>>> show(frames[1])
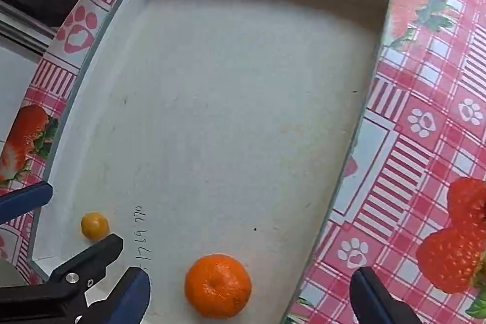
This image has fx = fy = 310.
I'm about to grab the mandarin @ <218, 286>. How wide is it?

4.4cm

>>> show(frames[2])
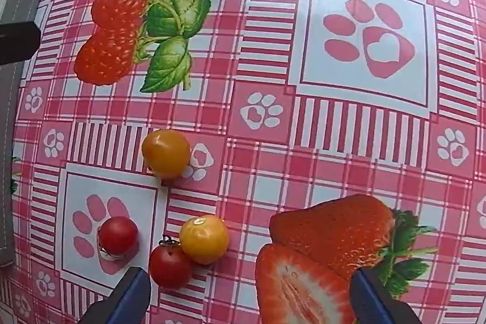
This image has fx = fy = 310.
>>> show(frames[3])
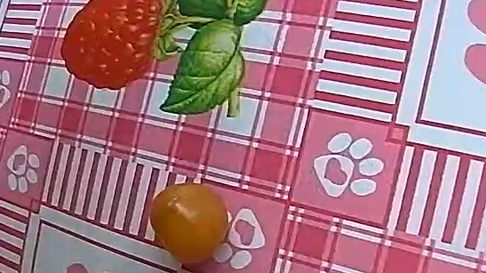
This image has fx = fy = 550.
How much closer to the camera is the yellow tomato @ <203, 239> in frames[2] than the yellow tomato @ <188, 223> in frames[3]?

2.1cm

